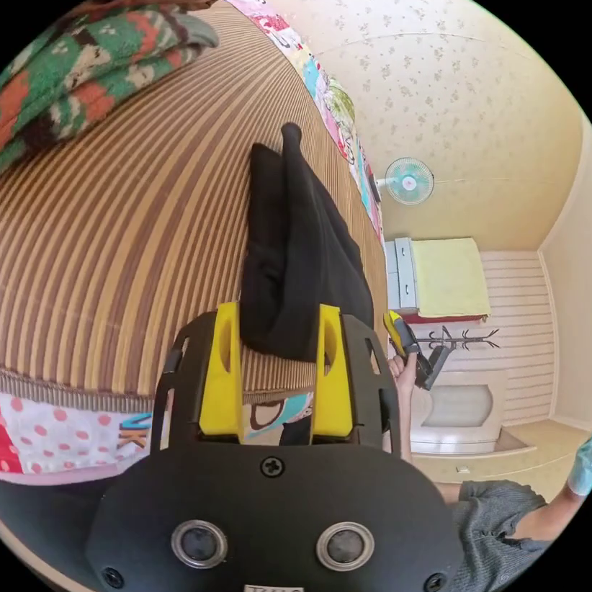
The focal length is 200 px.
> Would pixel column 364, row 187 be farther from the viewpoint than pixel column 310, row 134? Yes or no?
yes
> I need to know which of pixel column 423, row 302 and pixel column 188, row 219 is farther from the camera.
pixel column 423, row 302
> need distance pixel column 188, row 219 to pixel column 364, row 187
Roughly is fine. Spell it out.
one thousand one hundred thirty-two millimetres
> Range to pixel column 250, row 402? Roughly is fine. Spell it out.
one hundred eighty millimetres
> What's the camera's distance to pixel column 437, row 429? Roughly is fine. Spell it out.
one thousand eight hundred fifteen millimetres
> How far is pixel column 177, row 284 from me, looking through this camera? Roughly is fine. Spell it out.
one hundred twenty-four millimetres
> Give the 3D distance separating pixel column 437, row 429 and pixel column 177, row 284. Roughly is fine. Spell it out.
two thousand nine hundred eighty-nine millimetres
